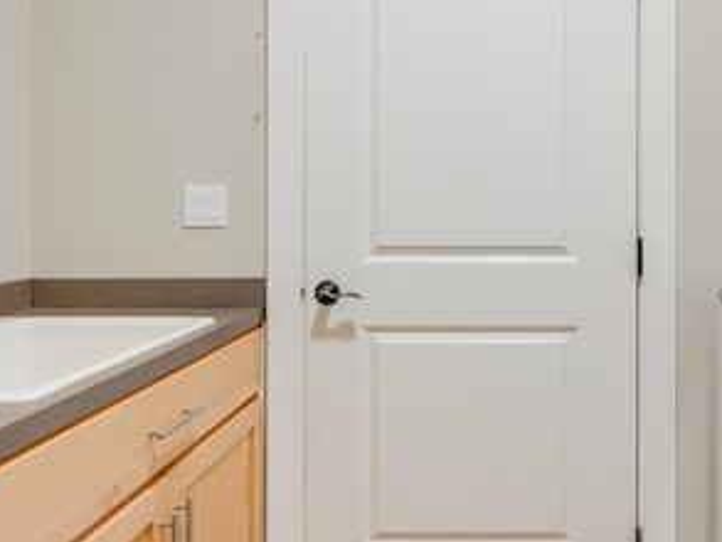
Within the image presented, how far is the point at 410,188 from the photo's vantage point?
5.98ft

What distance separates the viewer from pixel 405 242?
1839 mm

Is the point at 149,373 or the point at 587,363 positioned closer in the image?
the point at 149,373

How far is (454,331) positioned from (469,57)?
2.41ft

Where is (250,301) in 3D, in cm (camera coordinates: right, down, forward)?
(-28, 7, 194)

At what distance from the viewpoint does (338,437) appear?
75.4 inches

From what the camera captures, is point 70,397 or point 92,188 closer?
point 70,397

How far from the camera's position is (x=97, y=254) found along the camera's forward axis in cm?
201

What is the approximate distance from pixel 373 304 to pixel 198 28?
882 mm

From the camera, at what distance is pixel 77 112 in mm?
1988

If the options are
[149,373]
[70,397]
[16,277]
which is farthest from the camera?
[16,277]

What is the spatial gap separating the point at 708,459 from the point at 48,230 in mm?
1882

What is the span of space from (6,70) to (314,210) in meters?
0.85

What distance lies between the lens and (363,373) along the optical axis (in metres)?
1.90

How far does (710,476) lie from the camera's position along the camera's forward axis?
1756 mm

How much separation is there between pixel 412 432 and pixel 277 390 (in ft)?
1.23

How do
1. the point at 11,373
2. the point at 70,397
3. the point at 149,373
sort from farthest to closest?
1. the point at 11,373
2. the point at 149,373
3. the point at 70,397

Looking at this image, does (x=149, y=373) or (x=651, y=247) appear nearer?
(x=149, y=373)

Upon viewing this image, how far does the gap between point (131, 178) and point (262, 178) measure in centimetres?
35

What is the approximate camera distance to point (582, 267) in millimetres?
1752

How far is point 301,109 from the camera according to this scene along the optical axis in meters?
1.85

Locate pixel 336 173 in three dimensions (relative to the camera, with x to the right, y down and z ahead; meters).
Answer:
(-0.05, -0.27, 1.85)

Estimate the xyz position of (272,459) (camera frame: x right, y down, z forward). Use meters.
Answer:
(-0.21, 0.49, 1.94)
